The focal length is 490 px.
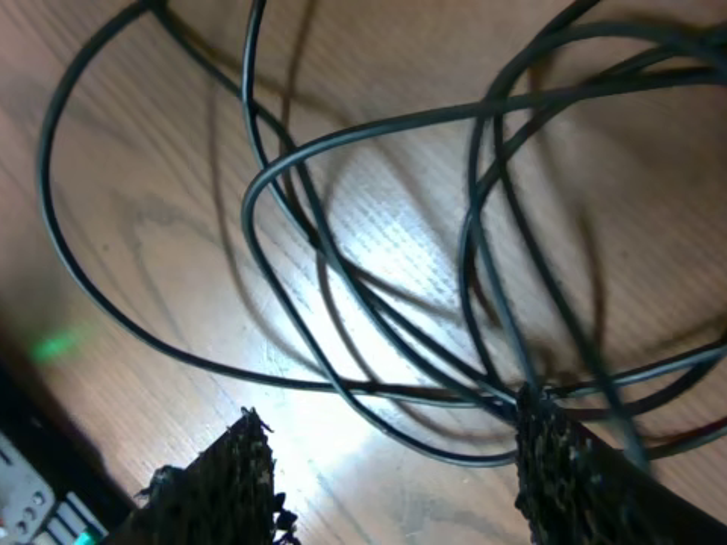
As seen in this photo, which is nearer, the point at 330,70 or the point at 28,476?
the point at 330,70

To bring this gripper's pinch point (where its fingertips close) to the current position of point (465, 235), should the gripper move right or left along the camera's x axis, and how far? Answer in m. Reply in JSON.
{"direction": "right", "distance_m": 0.038}

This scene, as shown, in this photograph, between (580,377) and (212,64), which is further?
(212,64)

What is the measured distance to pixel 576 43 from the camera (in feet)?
0.53

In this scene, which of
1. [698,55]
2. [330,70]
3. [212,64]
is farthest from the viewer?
[212,64]

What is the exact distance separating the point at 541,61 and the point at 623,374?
0.12 meters

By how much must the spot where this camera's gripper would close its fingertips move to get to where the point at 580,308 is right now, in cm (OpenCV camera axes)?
(7.9, -2.1, 8.7)

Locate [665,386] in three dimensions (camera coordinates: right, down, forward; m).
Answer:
(0.111, 0.042, 0.177)

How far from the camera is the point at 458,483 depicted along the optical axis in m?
0.22

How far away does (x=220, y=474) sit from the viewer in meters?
0.07

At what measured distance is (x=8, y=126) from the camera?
28.1cm

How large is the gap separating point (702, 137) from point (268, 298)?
0.18 meters

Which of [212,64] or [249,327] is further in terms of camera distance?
[249,327]

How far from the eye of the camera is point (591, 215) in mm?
173

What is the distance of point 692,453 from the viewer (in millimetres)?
179

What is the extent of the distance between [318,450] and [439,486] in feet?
0.21

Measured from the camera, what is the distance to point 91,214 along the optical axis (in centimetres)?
27.2

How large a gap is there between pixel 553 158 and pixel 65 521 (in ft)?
1.16

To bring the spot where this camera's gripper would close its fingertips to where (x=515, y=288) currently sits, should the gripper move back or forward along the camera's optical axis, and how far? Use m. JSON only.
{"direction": "forward", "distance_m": 0.095}

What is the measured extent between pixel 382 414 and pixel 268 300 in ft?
0.25

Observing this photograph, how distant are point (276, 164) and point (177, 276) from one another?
92 mm

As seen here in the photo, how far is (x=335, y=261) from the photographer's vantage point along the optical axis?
21.6 centimetres

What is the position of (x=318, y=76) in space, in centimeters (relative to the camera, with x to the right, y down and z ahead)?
(-1.8, -8.0, 20.1)

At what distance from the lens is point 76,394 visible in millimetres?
318

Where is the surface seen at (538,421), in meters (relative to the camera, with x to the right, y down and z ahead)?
(0.031, 0.026, 0.085)

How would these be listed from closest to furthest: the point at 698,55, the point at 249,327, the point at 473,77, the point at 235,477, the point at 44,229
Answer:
1. the point at 235,477
2. the point at 698,55
3. the point at 473,77
4. the point at 249,327
5. the point at 44,229

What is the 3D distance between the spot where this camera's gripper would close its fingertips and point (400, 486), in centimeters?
15.7
